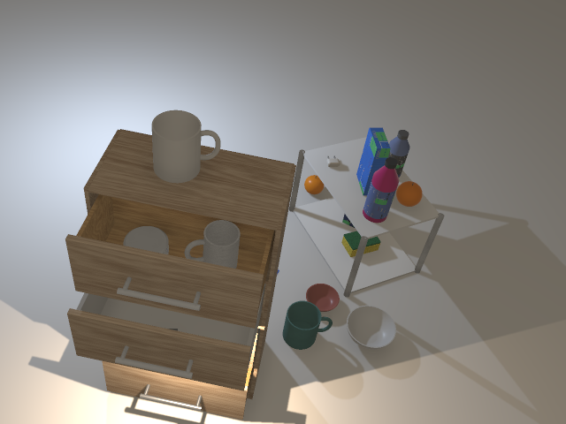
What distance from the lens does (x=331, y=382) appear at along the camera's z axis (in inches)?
63.54

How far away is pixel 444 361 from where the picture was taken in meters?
1.697

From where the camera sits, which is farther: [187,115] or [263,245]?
[263,245]

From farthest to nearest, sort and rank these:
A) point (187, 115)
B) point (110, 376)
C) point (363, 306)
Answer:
point (363, 306), point (110, 376), point (187, 115)

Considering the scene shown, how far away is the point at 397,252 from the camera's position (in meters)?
1.946

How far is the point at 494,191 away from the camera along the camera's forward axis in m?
2.212

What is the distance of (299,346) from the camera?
65.34 inches

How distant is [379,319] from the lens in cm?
174.4

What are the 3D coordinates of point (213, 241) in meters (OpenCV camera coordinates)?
(-0.136, 0.058, 1.221)

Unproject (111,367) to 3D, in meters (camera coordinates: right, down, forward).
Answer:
(-0.391, 0.355, 1.429)

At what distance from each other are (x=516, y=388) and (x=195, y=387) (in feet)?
2.815

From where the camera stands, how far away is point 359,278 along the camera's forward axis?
6.083 feet

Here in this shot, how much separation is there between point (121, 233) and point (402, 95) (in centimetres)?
162.6

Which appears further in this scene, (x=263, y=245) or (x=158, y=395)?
(x=158, y=395)

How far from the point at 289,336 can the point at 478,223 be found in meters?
0.823

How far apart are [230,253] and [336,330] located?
662mm

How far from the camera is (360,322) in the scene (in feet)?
5.723
